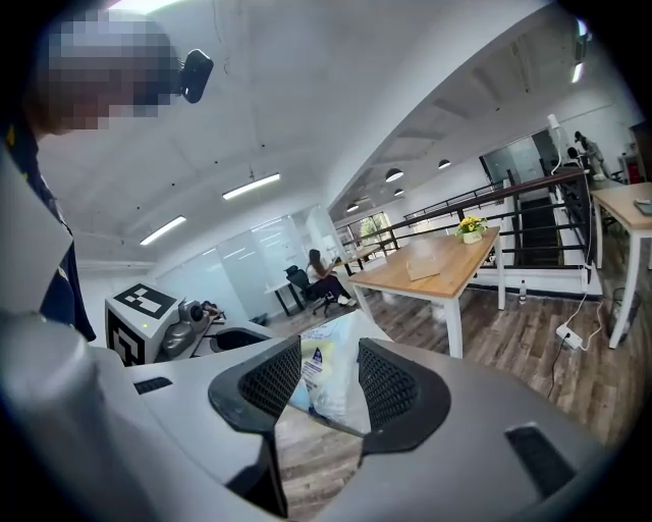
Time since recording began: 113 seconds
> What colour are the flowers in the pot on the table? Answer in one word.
Yellow
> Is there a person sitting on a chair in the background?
Yes, there is.
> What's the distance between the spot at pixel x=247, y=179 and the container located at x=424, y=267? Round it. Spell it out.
Four hundred one centimetres
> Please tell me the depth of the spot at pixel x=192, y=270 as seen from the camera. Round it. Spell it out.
Three hundred twenty-one centimetres
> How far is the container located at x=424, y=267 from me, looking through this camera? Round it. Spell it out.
Seventy-two centimetres
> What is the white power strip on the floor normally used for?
It is used to plug several electrical devices into one power supply.
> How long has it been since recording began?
It has been 113 seconds since recording began.
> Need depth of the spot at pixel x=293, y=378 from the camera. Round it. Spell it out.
Eight centimetres
